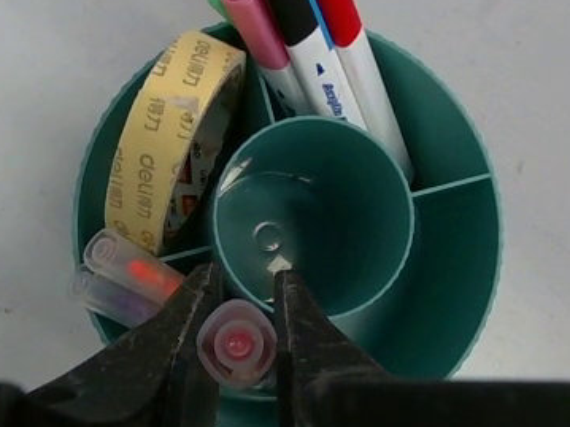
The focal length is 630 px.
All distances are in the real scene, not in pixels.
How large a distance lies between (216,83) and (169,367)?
0.105 meters

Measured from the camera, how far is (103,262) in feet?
0.599

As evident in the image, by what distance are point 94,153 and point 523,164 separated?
9.05 inches

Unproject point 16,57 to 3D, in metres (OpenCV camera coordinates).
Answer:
(-0.128, -0.074, 0.293)

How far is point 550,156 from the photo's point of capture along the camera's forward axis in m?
0.337

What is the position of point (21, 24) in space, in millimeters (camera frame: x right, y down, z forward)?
(-127, -91, 295)

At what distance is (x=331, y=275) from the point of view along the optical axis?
251 mm

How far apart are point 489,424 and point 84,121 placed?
28.9 centimetres

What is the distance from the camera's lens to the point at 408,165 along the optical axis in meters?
0.266

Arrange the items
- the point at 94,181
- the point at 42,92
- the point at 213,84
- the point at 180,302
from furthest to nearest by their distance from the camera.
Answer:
1. the point at 42,92
2. the point at 94,181
3. the point at 213,84
4. the point at 180,302

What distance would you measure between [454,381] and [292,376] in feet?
0.168

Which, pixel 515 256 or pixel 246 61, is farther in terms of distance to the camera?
pixel 515 256

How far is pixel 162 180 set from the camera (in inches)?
6.84

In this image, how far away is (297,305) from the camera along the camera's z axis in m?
0.115

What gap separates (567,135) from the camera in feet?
1.116

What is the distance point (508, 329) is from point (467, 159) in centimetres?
12.7

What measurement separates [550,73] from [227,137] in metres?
0.205

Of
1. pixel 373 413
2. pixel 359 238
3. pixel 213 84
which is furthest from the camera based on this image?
pixel 359 238

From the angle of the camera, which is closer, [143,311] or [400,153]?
[143,311]

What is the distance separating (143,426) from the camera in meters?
0.062

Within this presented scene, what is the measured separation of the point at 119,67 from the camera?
30.1 cm

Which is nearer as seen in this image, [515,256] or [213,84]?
[213,84]

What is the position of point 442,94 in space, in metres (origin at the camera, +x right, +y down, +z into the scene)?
(0.057, -0.043, 0.228)
